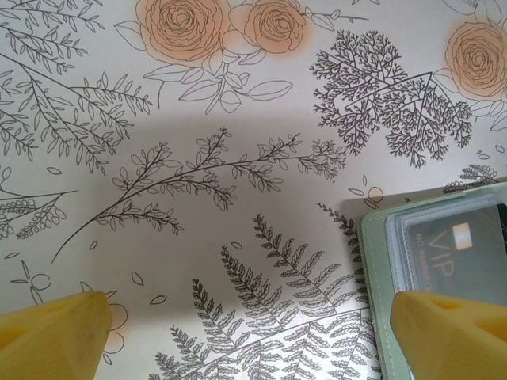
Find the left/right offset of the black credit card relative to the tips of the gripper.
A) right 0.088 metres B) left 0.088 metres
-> A)
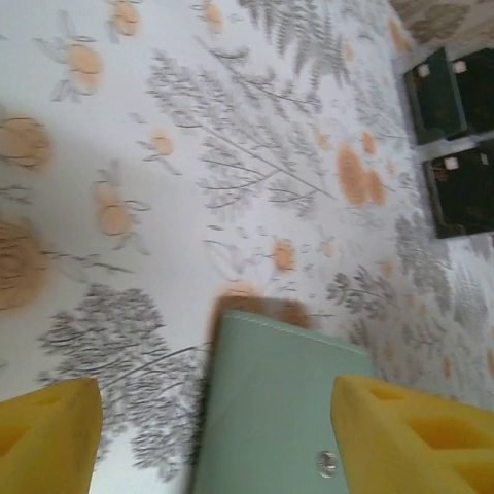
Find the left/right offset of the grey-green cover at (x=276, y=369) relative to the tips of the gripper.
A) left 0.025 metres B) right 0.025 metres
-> B)
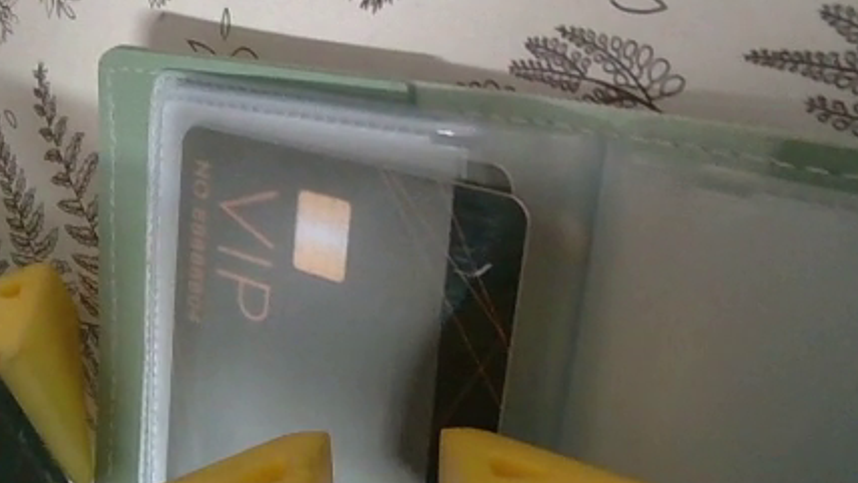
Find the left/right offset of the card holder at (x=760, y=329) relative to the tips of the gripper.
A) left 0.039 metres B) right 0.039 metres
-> B)
